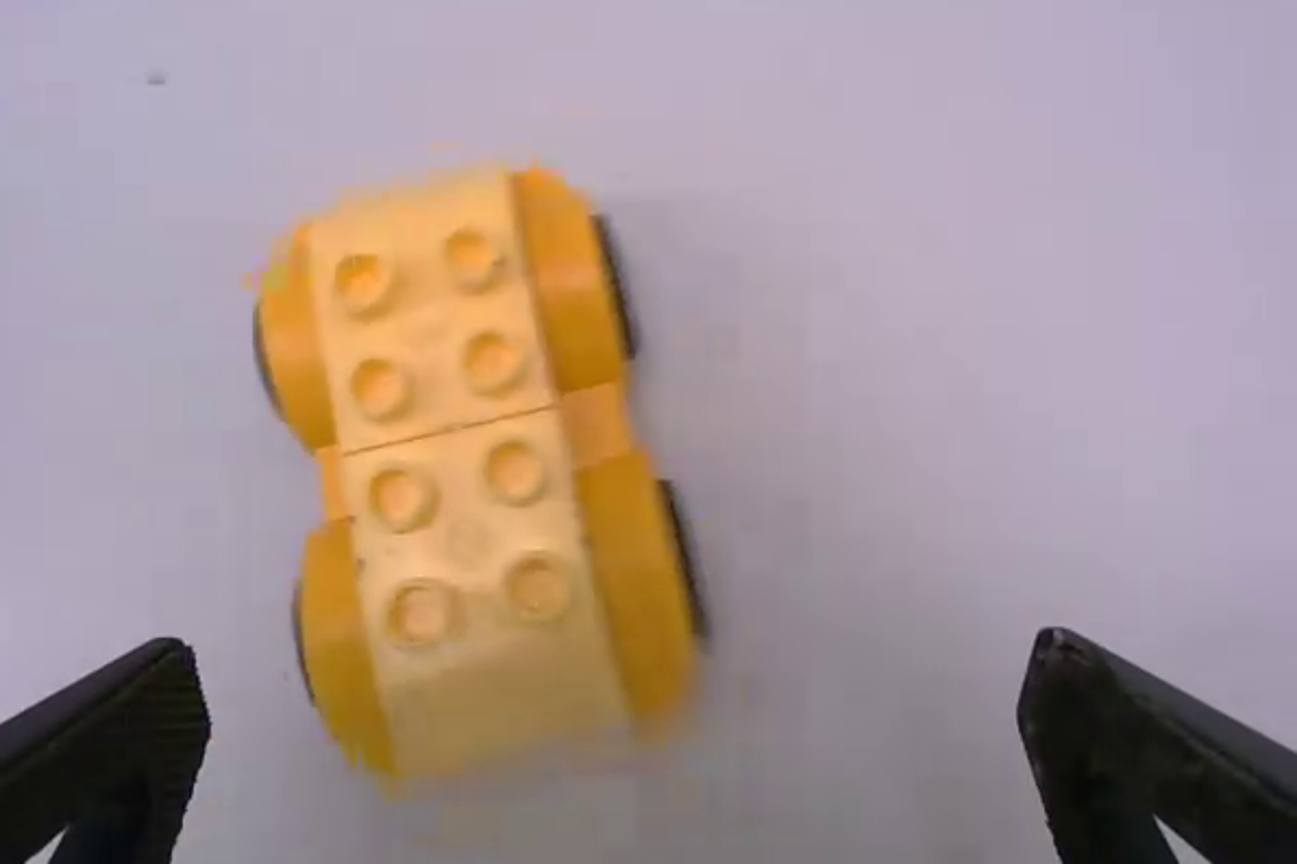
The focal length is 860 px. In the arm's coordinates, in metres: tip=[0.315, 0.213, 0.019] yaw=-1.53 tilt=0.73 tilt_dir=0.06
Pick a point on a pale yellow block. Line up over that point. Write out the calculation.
Pale yellow block: pixel (486, 630)
Going straight down, the gripper lands at: (612, 670)
Error right in the picture ≈ -0.017 m
Error up in the picture ≈ 0.006 m
Picture right, in the arm's axes = (cos(yaw), sin(yaw)) = (cos(-1.53), sin(-1.53)) = (0.041, -0.999)
Picture up, in the arm's axes = (-sin(yaw), cos(yaw)) = (0.999, 0.041)
Move = error right * picture right + error up * picture up = -0.017 * (0.041, -0.999) + 0.006 * (0.999, 0.041) = (0.005, 0.017) m
Goal = tip + move = (0.315, 0.213) + (0.005, 0.017) = (0.320, 0.230) m
Distance to move = sqrt(0.005^2 + 0.017^2) = 0.018 m
Lined up before the move (within 0.02 m)? 0.018 < 0.02, so yes
